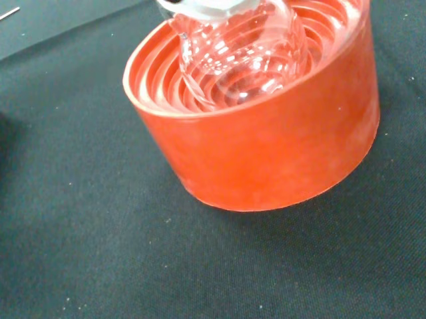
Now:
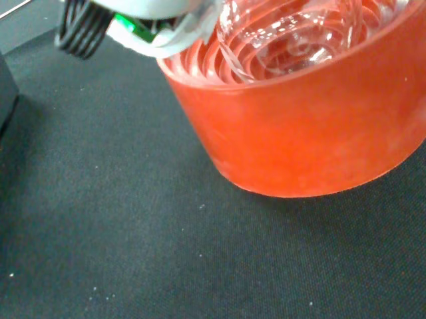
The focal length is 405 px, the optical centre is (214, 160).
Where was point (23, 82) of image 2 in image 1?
[0, 99]
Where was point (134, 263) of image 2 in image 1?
[105, 275]
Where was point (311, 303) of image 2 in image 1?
[261, 306]
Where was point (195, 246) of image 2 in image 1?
[161, 257]
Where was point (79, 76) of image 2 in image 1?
[54, 94]
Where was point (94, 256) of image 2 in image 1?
[68, 269]
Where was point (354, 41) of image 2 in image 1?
[299, 73]
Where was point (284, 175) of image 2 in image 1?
[240, 192]
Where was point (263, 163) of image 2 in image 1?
[221, 181]
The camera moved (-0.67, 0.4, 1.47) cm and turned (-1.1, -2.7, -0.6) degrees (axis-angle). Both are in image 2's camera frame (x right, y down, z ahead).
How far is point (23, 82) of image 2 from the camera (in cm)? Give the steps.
Same point in image 1: (0, 99)
Lens distortion: small
With the camera's turn undone = (0, 99) rotated by (1.1, 2.7, 0.6) degrees = (24, 90)
Disparity in y = 90 − 82 = 8 px, too small to triangulate
Depth by eye ≈ 31.5 cm
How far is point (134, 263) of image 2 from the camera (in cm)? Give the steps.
Same point in image 1: (105, 275)
Lens distortion: small
With the camera's turn undone = (105, 275) rotated by (1.1, 2.7, 0.6) degrees = (125, 264)
Disparity in x = 125 − 134 = -9 px, too small to triangulate
Depth by eye ≈ 14.8 cm
